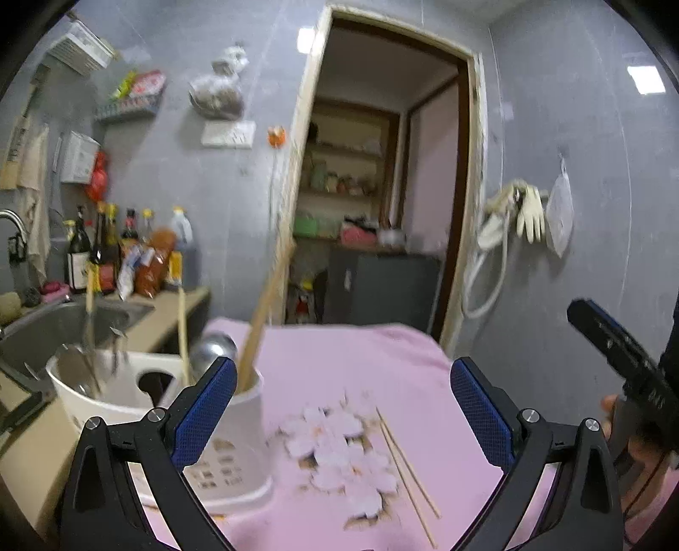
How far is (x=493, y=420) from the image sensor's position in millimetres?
66

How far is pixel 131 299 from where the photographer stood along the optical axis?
1.791 ft

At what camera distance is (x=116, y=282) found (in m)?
0.560

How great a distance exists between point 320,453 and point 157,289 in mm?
649

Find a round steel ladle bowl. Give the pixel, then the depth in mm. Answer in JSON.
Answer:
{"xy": [211, 349], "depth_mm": 182}

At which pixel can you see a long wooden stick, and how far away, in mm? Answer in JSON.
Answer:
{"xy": [262, 313], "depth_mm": 182}

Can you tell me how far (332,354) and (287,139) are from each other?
669mm

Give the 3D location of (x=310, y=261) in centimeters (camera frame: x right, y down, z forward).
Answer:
(-25.5, -20.6, 217.0)

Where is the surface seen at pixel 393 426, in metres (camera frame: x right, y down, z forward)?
(0.069, 0.183, 0.300)

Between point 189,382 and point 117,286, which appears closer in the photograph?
point 189,382

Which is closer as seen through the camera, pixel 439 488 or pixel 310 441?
pixel 439 488

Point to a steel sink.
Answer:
(63, 326)

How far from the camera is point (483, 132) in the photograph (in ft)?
2.775

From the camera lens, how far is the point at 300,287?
6.617ft

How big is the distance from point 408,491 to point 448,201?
4.747ft

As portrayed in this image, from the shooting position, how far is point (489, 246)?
823 millimetres

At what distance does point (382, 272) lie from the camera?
128.6cm

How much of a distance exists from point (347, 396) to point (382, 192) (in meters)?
1.997

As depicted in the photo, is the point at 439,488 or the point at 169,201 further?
the point at 169,201

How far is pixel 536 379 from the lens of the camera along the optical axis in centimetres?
66.9
